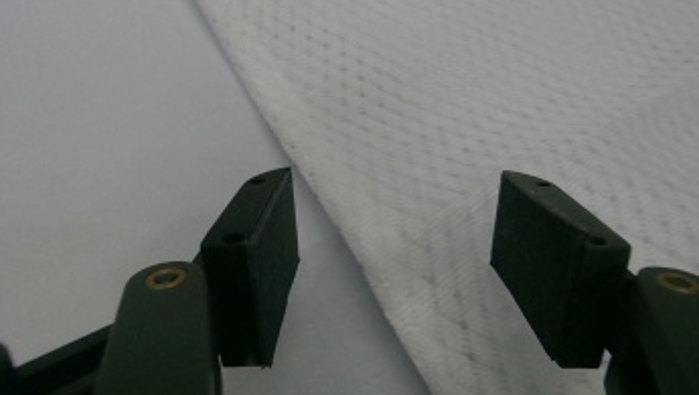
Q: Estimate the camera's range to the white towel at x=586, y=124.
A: The camera is 14.4 centimetres from the white towel at x=586, y=124.
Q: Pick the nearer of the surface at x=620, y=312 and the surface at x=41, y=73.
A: The surface at x=620, y=312 is closer.
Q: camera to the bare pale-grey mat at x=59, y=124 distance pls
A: 14.6 centimetres or so.
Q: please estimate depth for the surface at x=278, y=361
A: Approximately 10.8 centimetres.
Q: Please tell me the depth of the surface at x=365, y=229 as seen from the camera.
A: Depth: 12.6 centimetres.
